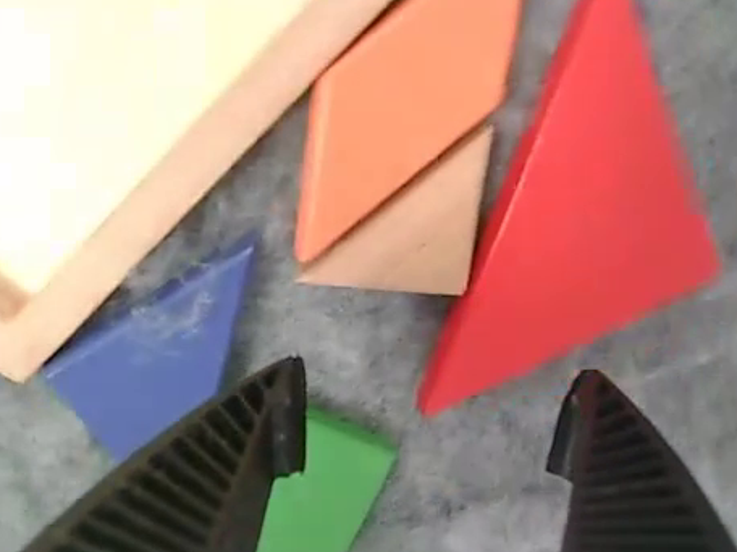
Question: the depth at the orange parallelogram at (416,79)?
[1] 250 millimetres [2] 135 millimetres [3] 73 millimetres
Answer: [2] 135 millimetres

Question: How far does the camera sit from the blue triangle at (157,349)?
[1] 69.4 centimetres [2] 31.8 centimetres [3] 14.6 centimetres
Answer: [3] 14.6 centimetres

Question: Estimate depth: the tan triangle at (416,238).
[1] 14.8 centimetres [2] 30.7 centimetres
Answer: [1] 14.8 centimetres

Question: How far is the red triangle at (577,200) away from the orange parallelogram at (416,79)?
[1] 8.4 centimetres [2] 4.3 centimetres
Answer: [2] 4.3 centimetres

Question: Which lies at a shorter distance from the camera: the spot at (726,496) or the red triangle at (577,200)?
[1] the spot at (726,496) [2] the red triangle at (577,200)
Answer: [2] the red triangle at (577,200)

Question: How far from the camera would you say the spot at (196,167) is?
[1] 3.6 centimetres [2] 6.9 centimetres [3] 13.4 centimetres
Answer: [3] 13.4 centimetres

